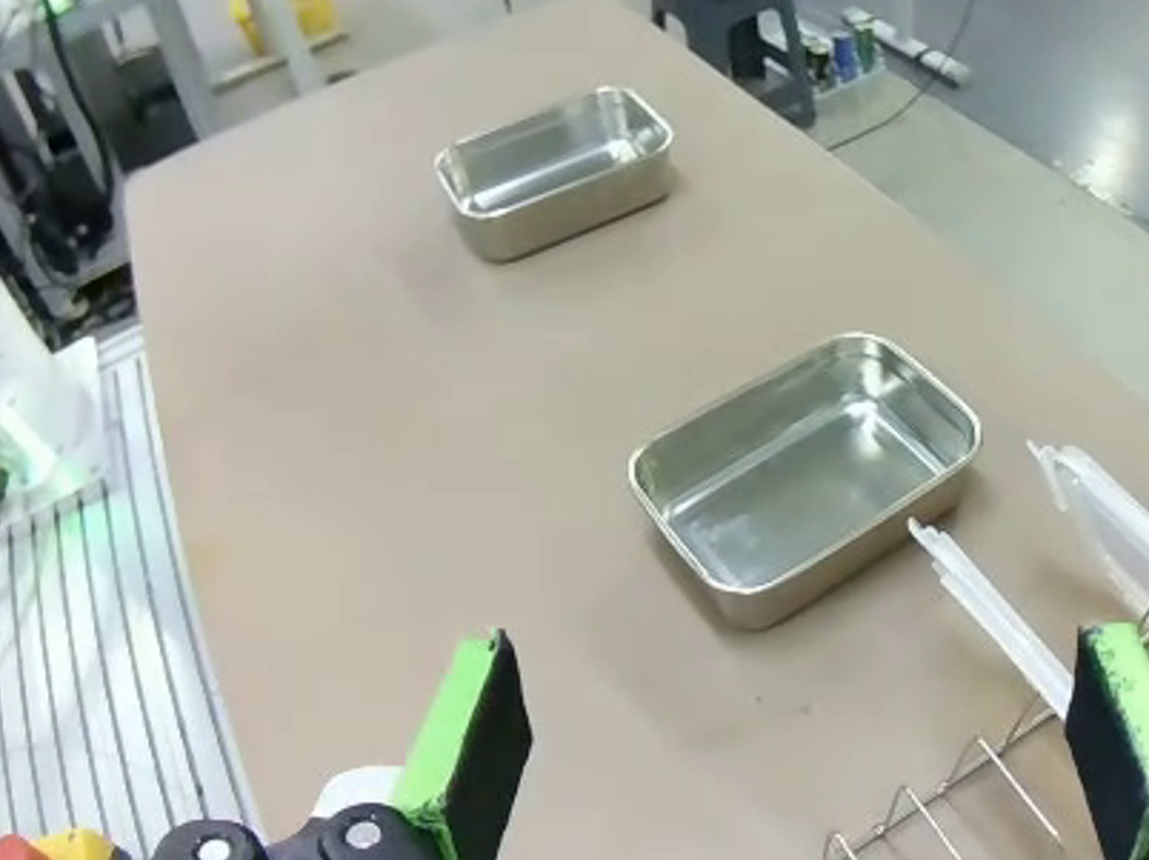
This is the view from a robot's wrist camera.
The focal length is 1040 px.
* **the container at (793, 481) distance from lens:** 63.4 cm
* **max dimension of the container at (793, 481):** 18.7 cm
